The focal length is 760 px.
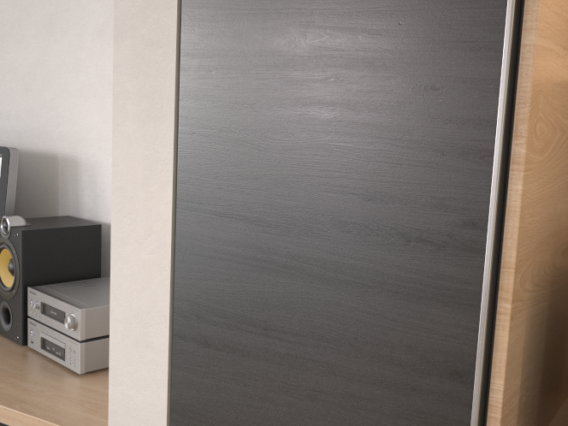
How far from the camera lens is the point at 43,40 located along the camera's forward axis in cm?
238

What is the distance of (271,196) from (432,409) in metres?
0.44

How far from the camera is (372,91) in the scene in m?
1.18

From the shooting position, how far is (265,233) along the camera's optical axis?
1.30 metres

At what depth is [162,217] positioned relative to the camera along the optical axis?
1.42 m

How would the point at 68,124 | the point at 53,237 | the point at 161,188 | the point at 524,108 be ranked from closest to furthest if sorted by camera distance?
the point at 524,108
the point at 161,188
the point at 53,237
the point at 68,124

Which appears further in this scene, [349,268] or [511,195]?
[349,268]

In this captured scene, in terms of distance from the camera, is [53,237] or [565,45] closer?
[565,45]

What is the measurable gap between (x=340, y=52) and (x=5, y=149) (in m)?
1.42

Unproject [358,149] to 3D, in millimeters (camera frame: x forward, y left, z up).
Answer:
(1197, -118, 101)

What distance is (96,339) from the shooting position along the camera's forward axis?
6.36ft

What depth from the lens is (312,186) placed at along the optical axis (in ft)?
4.09

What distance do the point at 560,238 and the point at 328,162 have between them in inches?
18.4

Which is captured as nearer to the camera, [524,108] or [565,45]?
[524,108]

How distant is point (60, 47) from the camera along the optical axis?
2.35 metres

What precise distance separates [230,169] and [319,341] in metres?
0.33

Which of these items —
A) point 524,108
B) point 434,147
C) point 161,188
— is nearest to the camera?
point 524,108

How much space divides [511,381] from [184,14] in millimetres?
828

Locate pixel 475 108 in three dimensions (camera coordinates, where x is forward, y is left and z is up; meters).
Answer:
(1.09, -0.28, 0.15)

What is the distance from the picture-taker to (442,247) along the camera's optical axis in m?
1.14

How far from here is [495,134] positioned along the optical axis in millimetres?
1081

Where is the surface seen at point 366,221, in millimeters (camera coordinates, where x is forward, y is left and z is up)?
(1202, -131, -14)

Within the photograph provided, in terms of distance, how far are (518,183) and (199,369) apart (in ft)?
2.23
